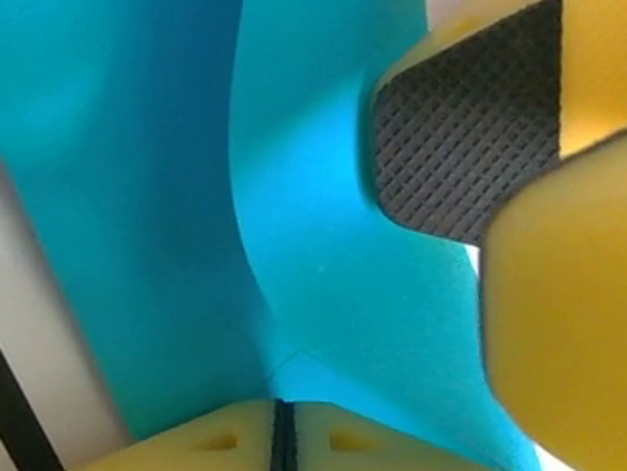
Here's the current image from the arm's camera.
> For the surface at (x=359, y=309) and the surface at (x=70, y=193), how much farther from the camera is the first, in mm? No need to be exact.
22 mm
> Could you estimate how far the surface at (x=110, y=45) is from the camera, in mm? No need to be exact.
71 mm
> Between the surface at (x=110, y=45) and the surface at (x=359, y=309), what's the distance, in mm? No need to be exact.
44 mm
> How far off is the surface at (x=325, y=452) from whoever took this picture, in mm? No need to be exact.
78 mm
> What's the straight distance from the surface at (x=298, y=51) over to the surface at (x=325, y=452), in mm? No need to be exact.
41 mm
